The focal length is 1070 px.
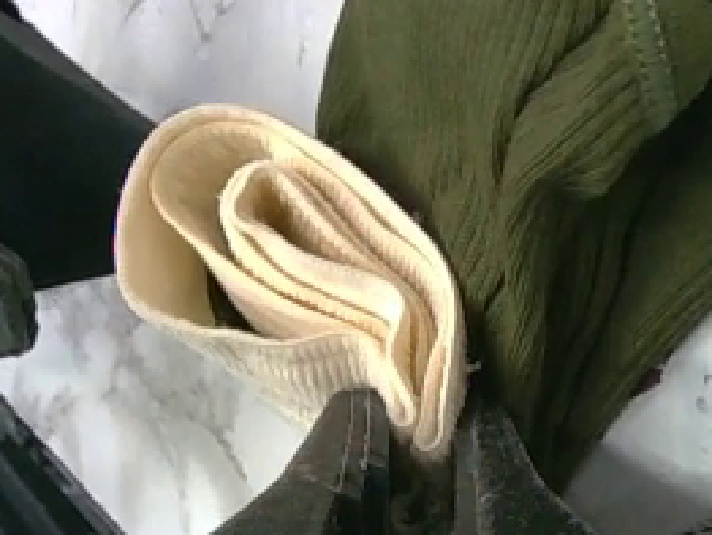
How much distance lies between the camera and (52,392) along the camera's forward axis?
0.367 meters

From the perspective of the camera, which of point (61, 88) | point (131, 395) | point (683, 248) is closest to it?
point (683, 248)

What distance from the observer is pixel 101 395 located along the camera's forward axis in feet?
1.066

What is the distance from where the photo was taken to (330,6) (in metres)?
0.215

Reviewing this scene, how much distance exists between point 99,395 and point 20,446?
4.11 inches

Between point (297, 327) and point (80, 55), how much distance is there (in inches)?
9.55

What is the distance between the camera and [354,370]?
0.145 m

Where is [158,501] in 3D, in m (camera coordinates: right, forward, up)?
(-0.050, 0.282, -0.061)

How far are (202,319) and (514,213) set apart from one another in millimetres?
47

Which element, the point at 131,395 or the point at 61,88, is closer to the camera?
the point at 61,88

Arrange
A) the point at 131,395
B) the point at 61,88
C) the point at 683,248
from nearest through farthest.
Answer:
the point at 683,248 < the point at 61,88 < the point at 131,395

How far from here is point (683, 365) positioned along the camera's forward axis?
0.130 m

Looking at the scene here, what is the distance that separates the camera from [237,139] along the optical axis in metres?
0.147

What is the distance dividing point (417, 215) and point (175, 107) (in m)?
0.146

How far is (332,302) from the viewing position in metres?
0.143

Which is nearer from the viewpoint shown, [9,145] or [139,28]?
[9,145]

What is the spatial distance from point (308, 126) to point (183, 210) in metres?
0.077

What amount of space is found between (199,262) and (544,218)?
0.050 metres

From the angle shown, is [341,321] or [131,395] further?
[131,395]

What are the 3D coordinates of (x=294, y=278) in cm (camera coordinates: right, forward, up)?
(-0.8, 14.6, -0.1)

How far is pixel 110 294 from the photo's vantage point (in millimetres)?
323

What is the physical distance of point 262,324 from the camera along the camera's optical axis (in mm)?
148

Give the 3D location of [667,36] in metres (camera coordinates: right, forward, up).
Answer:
(0.033, 0.110, 0.024)
